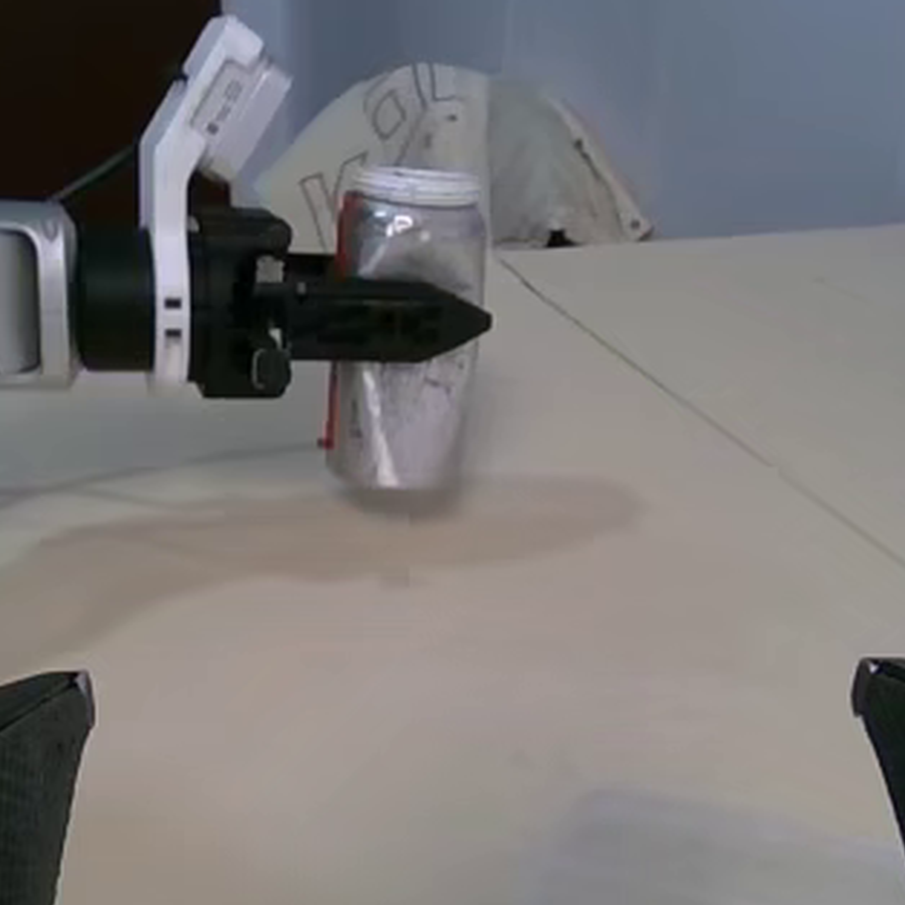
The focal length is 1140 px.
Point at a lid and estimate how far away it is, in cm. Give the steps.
Position in the image: (393, 185)
Edges: (353, 182), (479, 192)
Size in the image = sqrt((479 - 353)^2 + (192 - 182)^2) = 126 px
Physical size ≈ 4.3 cm
Depth = focal length * physical size / size in the image = 1140 * 4.3 / 126 = 38.9 cm
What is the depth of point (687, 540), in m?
0.446
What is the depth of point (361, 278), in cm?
38.2
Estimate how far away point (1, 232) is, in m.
0.335
